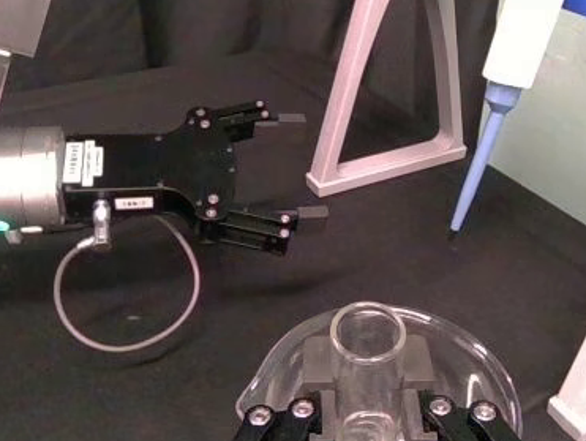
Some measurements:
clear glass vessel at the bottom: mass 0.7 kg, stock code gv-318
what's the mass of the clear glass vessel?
the glass vessel has a mass of 0.7 kg.

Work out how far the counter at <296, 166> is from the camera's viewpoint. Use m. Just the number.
0.582

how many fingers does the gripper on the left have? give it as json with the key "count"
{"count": 2}

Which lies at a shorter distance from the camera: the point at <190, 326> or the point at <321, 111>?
point at <190, 326>

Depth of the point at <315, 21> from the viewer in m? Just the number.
0.835

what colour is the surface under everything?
black

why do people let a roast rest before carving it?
resting helps the meat keep more of its juices when it's cut.

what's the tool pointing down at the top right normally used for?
transferring small amounts of liquid

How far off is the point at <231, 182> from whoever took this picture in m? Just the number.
0.363

